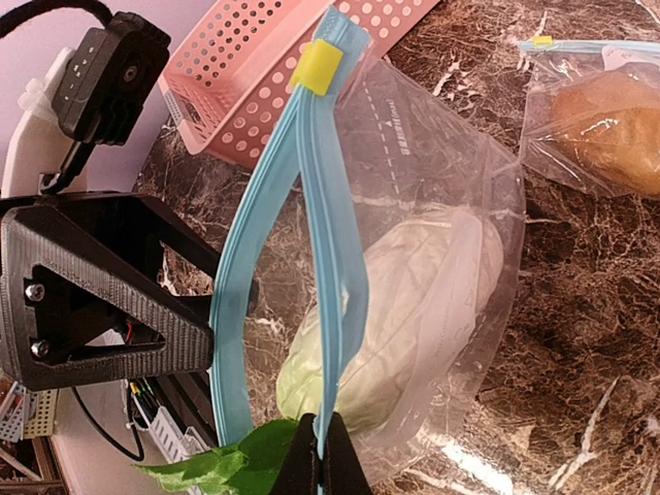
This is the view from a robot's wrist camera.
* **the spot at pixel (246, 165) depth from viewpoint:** 0.287 meters
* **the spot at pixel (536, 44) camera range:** 0.187 meters
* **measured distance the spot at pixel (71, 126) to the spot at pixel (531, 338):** 0.241 meters
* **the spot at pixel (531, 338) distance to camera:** 0.170 meters
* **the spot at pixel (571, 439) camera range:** 0.140 meters
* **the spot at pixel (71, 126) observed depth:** 0.103 meters
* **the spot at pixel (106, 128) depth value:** 0.119 meters
